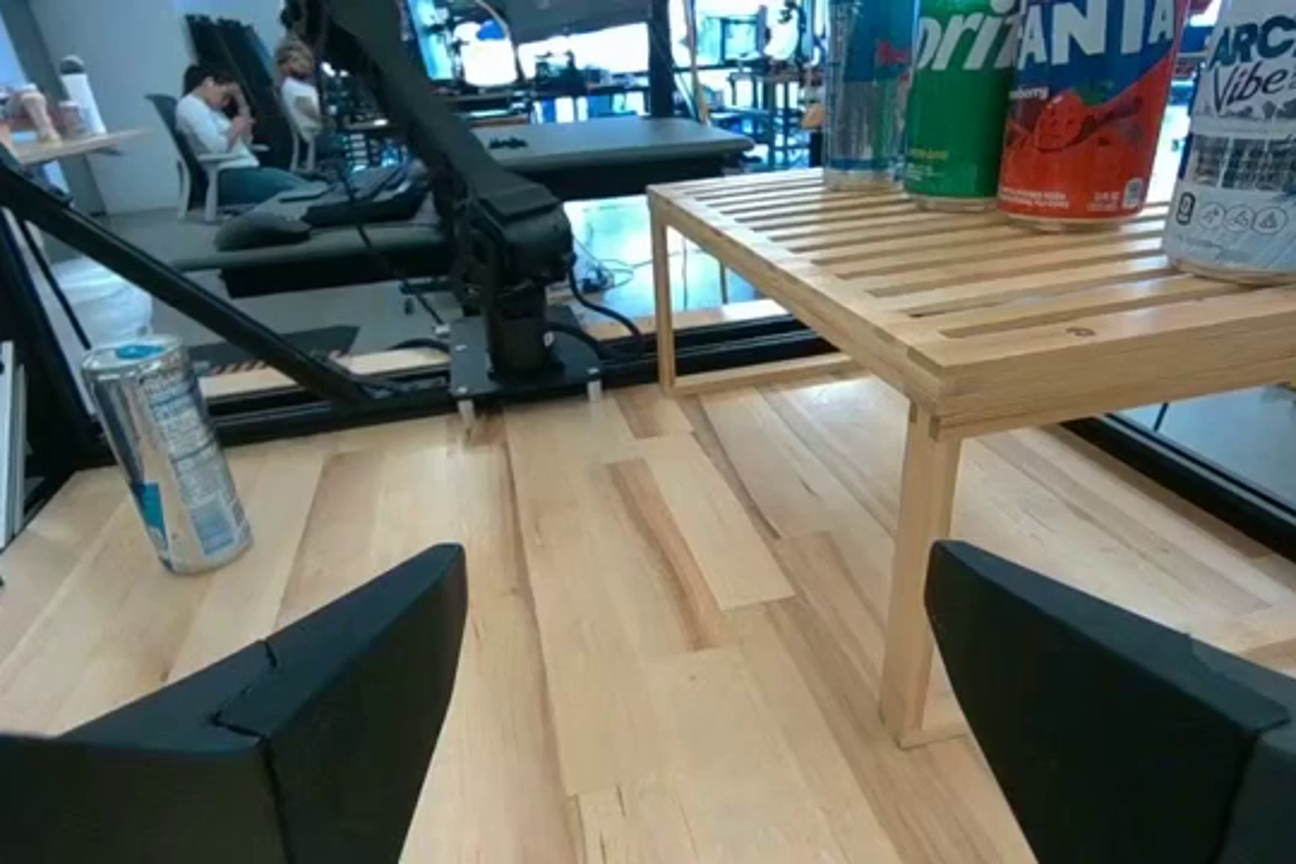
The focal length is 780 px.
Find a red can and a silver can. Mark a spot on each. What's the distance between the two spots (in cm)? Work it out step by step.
Red can: pixel (1095, 44), depth ≈ 32.7 cm
Silver can: pixel (140, 375), depth ≈ 40.8 cm
Gap in the image plane ≈ 47.6 cm
Depth gap = 40.8 - 32.7 = 8.1 cm
Distance = √(gap in the image plane² + depth gap²) = √(47.6² + 8.1²) = 48.3 cm
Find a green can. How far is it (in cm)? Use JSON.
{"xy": [966, 37], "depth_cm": 38.6}
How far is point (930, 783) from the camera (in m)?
0.30
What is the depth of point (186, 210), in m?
4.16
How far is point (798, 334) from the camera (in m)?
0.70
